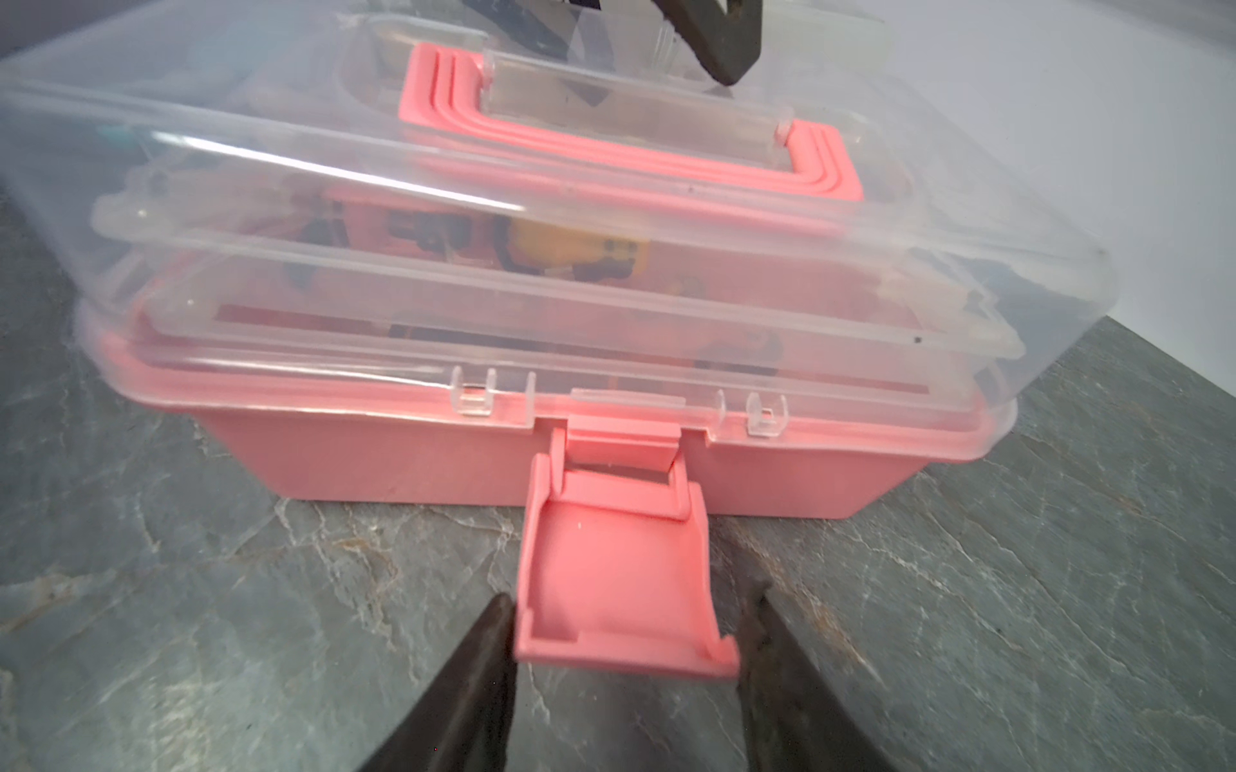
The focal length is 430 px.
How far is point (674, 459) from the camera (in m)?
0.119
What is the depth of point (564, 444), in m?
0.115
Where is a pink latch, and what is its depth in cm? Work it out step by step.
Position in the image: (615, 593)
Opposite edges: (523, 536), (707, 551)
Size in the image = √((707 − 523)² + (551 − 536)²) = 185 px
Real size ≈ 4.4 cm
Distance from the camera = focal length × real size / size in the image = 430 × 4.4 / 185 = 10.2 cm
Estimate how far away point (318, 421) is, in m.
0.115
